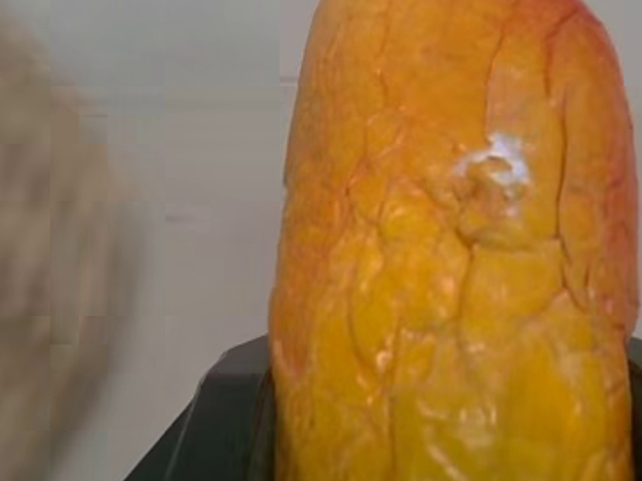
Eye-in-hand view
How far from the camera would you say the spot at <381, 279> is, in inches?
2.7 inches
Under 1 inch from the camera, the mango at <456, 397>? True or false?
false
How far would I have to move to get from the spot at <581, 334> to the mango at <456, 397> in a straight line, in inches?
0.5 inches
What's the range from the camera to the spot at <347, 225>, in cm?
7.2 centimeters
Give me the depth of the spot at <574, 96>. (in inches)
3.0 inches
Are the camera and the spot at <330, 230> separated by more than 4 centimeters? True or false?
true
